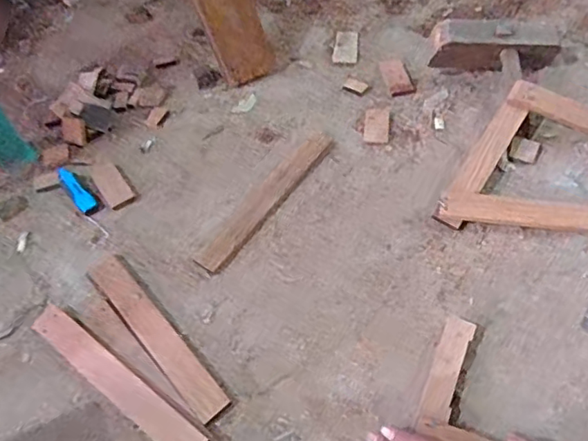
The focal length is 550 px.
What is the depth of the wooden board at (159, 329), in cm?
62.9
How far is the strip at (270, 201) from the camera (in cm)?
73.7
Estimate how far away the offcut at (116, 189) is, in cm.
76.1
